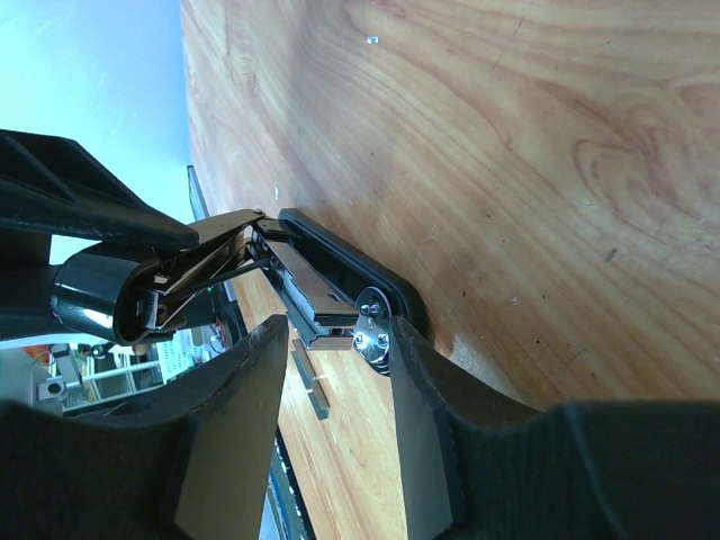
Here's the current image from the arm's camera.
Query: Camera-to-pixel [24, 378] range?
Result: approx. 0.963 metres
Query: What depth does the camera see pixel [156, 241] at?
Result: approx. 0.152 metres
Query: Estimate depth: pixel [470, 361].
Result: approx. 0.136 metres
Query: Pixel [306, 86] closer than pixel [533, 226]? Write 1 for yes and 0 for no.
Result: 0
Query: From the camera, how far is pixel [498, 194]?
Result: approx. 0.115 metres
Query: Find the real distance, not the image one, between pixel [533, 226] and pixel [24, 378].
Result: approx. 1.189 metres
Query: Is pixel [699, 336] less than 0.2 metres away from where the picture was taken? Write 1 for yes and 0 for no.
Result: 1
